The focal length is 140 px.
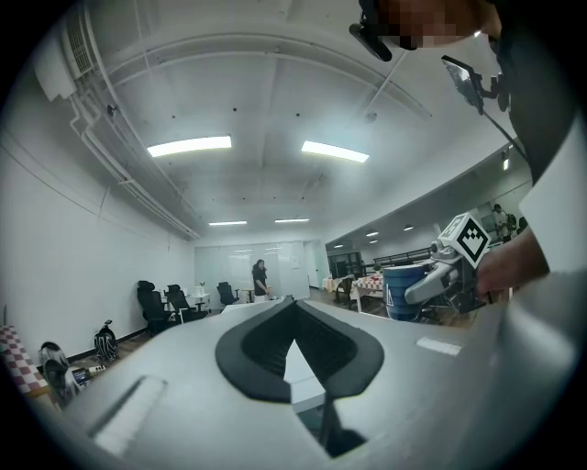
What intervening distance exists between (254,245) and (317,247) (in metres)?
2.912

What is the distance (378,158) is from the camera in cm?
303.2

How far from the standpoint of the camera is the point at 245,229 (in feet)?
18.832

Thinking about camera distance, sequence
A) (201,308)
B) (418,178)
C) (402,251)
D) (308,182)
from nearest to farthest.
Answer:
(418,178) → (201,308) → (308,182) → (402,251)

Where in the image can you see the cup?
(401,292)

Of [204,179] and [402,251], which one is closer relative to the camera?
[204,179]

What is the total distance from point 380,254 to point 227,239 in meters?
8.089

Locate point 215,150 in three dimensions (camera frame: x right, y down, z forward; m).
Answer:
(-1.714, -1.834, 2.569)

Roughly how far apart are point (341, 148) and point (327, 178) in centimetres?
242.3

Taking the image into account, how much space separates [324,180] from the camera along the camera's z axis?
171.51 inches

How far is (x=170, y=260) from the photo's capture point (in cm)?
343.5

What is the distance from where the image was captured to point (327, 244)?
20.662 feet

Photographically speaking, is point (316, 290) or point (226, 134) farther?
point (316, 290)

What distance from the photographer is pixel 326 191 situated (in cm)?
507.2

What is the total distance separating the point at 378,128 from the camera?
2338 millimetres

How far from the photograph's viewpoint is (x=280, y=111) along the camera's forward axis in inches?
78.84

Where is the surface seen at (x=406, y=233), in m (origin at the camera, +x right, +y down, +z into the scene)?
(7.104, 0.057, 7.273)

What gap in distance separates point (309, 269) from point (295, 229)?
1985 mm
